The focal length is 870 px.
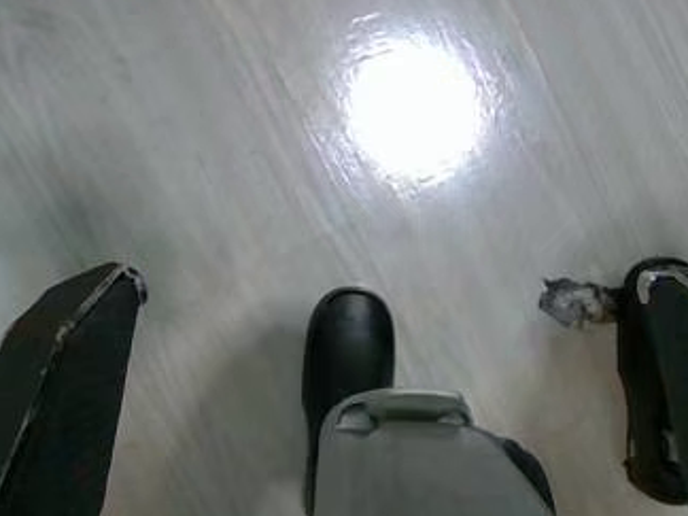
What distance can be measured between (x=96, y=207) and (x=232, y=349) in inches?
5.79

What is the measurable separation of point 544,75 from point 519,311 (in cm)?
18.1

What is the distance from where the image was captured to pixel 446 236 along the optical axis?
0.657 meters

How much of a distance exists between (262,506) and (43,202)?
0.924 ft

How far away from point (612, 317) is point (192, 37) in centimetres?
38.4

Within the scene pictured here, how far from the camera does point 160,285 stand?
651 millimetres

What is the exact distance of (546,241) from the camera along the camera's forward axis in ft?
2.172

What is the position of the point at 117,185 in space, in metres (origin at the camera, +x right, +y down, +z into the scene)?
(-0.168, -0.054, 0.639)

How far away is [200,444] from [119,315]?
580 mm

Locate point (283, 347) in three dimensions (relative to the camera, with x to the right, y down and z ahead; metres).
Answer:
(-0.046, 0.066, 0.660)

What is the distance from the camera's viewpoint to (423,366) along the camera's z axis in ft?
2.189

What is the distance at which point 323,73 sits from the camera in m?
0.636

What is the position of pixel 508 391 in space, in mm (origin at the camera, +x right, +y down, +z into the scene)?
(126, 102, 673)

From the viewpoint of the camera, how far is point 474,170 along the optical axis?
653 mm

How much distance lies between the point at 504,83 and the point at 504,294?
0.160m

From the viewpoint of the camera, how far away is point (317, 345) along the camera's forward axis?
648mm

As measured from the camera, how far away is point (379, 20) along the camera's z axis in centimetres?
63.4

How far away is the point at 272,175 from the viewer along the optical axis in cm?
64.4
